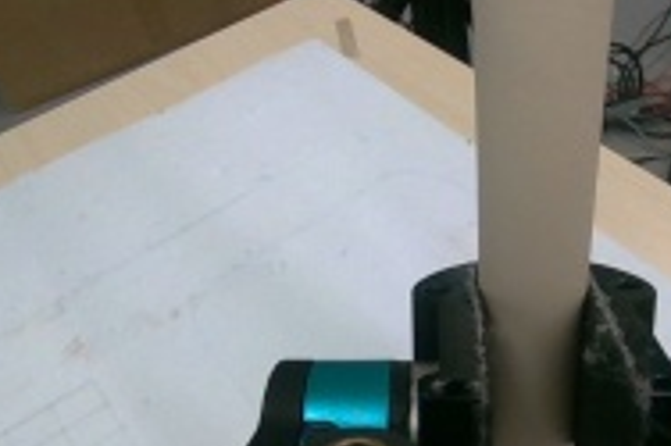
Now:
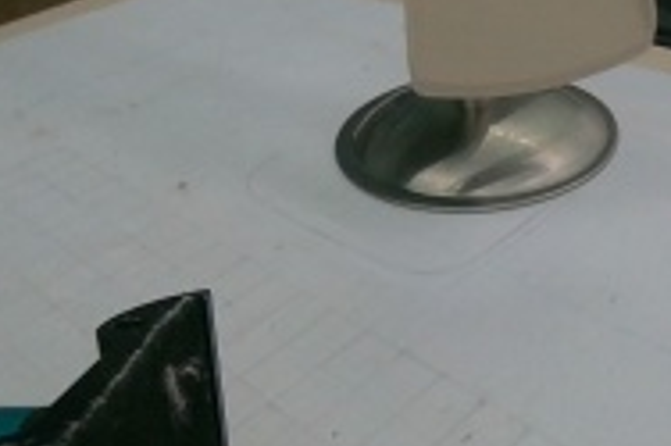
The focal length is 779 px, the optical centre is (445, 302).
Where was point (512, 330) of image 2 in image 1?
out of view
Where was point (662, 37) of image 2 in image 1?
out of view
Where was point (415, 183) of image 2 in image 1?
out of view
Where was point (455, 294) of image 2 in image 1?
out of view
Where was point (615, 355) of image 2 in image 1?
out of view
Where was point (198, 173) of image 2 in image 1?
out of view
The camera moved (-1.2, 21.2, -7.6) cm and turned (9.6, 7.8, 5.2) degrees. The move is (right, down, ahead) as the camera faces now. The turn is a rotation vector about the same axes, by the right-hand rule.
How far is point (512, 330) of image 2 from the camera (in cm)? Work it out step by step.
Match in image 1: out of view, so can't triangulate
Depth by eye: about 29.2 cm
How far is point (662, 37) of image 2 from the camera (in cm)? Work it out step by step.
Match in image 1: out of view, so can't triangulate
Depth by eye: about 166.1 cm
